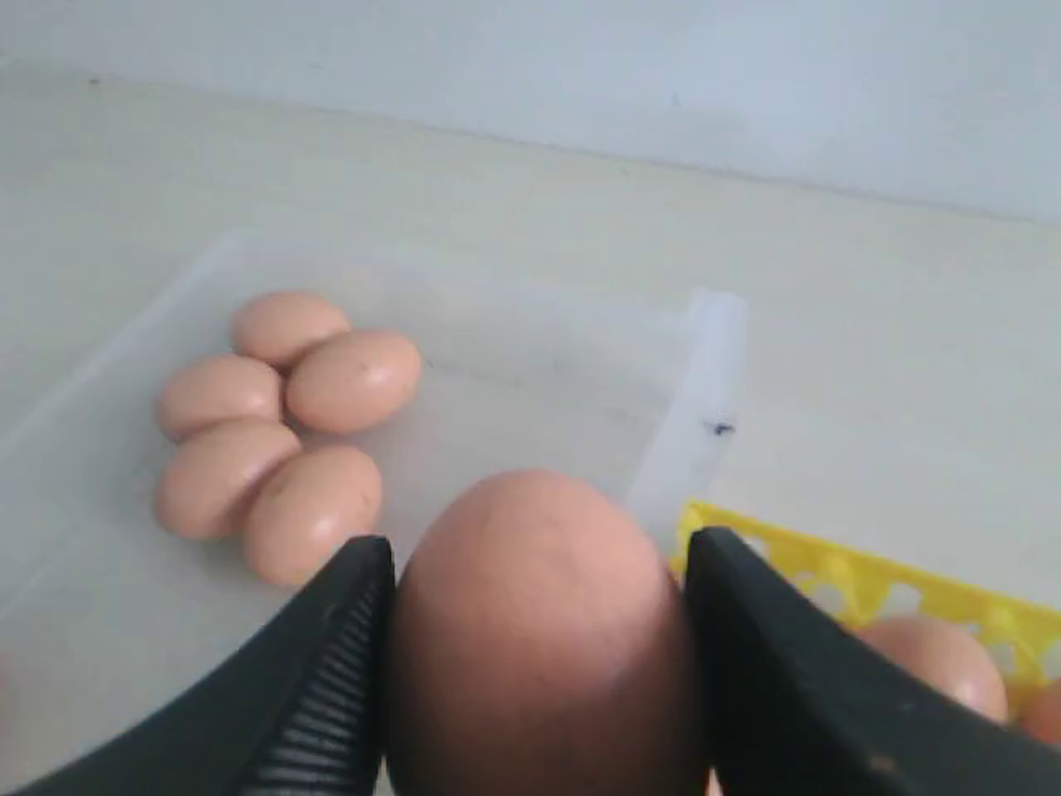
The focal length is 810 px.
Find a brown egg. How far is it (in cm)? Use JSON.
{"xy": [322, 498], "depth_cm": 28.8}
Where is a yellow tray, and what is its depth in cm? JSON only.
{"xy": [859, 587], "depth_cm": 23.5}
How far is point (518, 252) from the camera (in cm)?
44.2
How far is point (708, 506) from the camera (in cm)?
27.2
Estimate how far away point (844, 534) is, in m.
0.304
